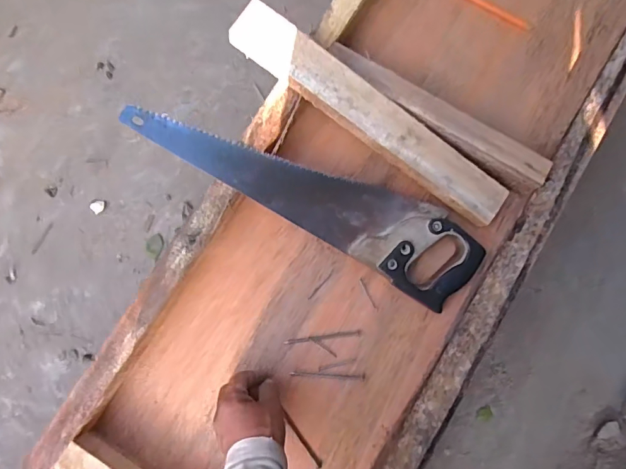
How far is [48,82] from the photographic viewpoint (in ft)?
3.93

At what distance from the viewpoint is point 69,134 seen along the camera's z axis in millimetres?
1167

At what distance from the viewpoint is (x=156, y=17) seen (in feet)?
3.92

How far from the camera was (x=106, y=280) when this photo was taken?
3.590 ft

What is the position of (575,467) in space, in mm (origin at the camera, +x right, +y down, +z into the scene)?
(592, 526, 1018)

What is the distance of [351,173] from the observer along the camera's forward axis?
652 mm

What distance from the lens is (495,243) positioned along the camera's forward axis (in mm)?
615

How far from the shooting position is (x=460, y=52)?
2.205 feet

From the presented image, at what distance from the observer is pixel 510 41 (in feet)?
2.21

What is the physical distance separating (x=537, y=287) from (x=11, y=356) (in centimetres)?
123.3

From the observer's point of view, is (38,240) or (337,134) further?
(38,240)

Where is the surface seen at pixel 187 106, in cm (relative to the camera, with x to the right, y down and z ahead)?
(-33.7, -34.6, 121.4)

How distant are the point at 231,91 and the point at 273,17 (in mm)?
637

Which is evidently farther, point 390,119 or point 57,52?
point 57,52

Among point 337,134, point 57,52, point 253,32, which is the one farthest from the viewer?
point 57,52

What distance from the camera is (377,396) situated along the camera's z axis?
1.971ft

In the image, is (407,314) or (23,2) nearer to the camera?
(407,314)

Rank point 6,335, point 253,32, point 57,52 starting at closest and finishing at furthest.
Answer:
point 253,32, point 6,335, point 57,52

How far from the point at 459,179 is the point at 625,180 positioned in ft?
2.72

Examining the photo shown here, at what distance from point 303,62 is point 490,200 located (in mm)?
308

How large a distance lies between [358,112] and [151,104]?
2.693ft

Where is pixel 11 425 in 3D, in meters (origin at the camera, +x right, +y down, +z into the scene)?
(-0.689, 0.436, 1.031)

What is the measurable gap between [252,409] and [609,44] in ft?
2.37
